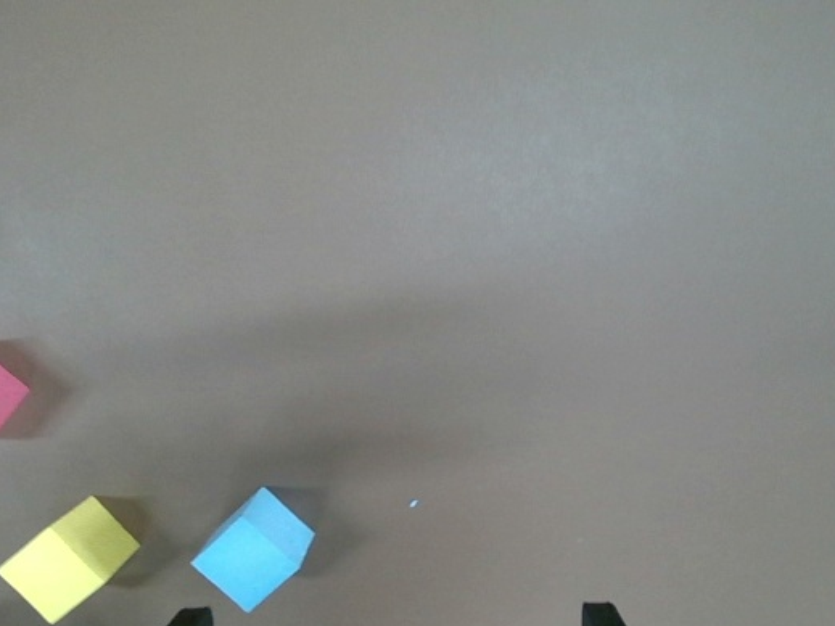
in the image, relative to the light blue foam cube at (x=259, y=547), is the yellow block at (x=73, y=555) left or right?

left

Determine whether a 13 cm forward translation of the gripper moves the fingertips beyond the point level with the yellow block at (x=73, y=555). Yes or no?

no

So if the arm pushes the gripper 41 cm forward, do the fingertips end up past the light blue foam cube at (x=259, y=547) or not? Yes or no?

yes

